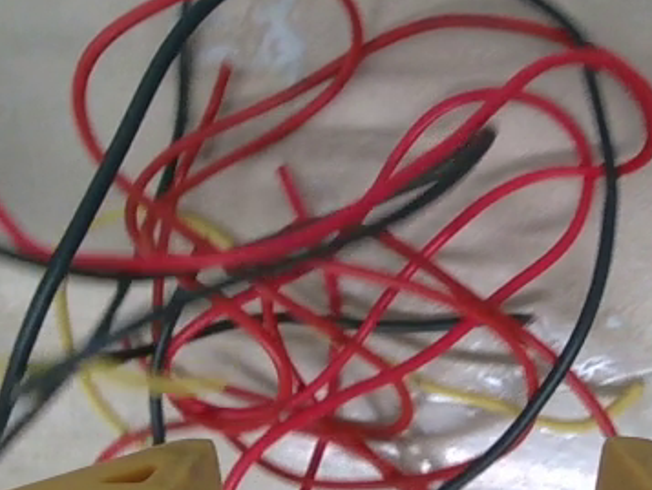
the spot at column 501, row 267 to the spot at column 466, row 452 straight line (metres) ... 0.052
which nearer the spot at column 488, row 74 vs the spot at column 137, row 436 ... spot at column 488, row 74
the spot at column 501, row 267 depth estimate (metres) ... 0.180
